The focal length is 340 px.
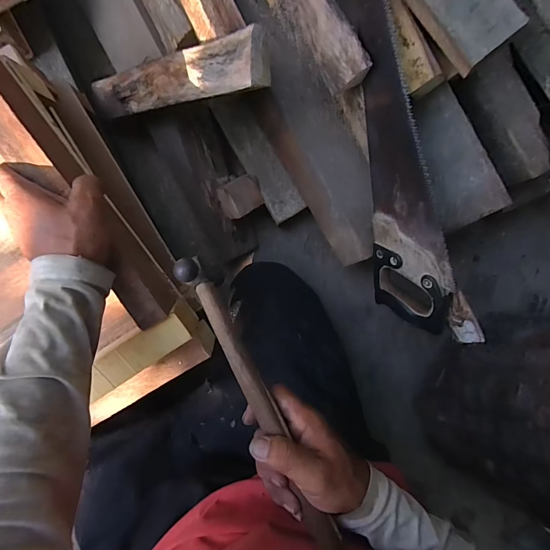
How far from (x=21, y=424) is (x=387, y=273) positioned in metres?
0.452

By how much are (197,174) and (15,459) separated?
45.7 cm

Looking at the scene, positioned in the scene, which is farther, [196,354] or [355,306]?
[355,306]

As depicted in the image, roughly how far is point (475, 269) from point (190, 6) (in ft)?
2.103

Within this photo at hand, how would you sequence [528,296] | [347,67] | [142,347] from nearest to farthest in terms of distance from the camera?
[142,347] < [347,67] < [528,296]

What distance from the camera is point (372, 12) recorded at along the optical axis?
389 millimetres

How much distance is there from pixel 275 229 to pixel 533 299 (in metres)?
0.515

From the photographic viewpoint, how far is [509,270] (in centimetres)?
65.4

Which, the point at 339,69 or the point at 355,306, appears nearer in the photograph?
the point at 339,69

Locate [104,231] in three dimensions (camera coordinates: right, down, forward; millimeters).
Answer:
(-166, -43, 332)

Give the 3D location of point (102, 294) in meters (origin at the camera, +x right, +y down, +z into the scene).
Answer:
(-0.165, 0.019, 0.325)

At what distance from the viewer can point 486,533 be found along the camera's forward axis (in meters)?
0.636

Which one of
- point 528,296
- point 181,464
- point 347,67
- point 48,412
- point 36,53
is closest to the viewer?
point 48,412

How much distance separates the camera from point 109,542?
0.421 m

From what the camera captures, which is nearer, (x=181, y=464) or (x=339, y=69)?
(x=339, y=69)

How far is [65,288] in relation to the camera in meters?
0.287

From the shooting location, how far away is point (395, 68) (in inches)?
15.36

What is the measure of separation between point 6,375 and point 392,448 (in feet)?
2.259

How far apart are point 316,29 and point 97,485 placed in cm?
66.2

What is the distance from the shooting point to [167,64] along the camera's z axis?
46.5 cm

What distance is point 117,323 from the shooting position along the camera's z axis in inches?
16.44

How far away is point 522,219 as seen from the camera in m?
0.633

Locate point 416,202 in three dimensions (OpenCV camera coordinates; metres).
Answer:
(0.179, -0.091, 0.429)
